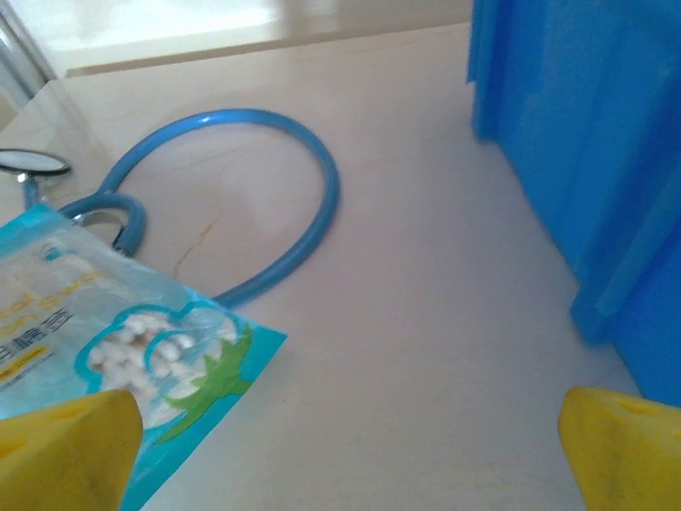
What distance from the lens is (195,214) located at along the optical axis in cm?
23.9

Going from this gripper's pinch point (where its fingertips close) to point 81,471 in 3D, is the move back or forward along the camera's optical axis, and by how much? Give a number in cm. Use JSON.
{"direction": "back", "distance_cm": 1.8}

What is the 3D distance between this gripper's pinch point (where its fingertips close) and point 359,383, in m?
0.07

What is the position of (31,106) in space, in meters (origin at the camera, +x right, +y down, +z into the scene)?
(-0.269, -0.128, 0.360)

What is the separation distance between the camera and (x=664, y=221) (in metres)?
0.11

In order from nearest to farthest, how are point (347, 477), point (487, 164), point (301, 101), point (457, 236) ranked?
point (347, 477) < point (457, 236) < point (487, 164) < point (301, 101)

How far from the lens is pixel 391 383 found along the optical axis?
161 mm

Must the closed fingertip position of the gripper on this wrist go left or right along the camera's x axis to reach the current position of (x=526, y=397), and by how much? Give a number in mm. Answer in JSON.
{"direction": "right", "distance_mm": 65}

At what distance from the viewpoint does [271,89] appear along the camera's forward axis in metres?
0.33

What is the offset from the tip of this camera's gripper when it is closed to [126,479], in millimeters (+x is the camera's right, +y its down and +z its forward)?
(-49, 14, -3)

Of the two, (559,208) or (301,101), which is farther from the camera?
(301,101)

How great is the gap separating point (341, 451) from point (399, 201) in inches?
5.10

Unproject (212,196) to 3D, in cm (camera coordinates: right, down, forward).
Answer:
(-7.7, -3.5, 24.8)

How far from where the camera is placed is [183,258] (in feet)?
0.71

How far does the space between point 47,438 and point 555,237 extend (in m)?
0.19

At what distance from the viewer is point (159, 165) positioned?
0.28m

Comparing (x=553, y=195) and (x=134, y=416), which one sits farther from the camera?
(x=553, y=195)

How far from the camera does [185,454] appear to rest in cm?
13.2

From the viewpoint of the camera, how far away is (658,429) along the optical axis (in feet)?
0.23

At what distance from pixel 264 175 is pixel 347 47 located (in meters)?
0.17

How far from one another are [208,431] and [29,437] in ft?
0.24

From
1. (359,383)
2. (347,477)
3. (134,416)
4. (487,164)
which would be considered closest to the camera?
(134,416)

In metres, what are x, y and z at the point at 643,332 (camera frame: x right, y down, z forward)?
(0.099, 0.026, 0.136)

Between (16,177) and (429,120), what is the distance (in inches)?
10.56

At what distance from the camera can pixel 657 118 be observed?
0.358 feet

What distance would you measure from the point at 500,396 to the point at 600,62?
0.12m

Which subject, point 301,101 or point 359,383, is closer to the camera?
point 359,383
